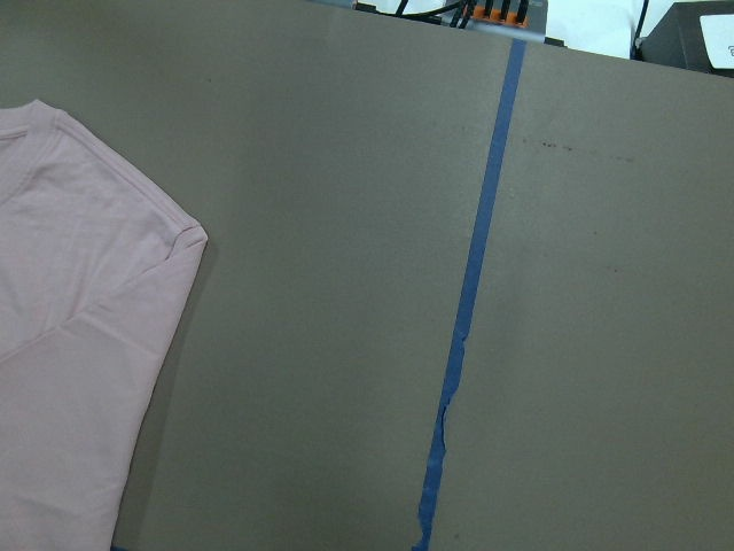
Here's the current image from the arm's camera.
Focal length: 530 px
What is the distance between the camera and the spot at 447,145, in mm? 377 millimetres.
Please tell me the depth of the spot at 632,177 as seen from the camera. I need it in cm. 37.0 centimetres.
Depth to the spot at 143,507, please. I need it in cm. 33.2 centimetres.
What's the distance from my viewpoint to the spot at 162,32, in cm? 39.9 centimetres.
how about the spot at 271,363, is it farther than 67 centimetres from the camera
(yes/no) No.
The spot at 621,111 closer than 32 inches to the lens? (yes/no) Yes.
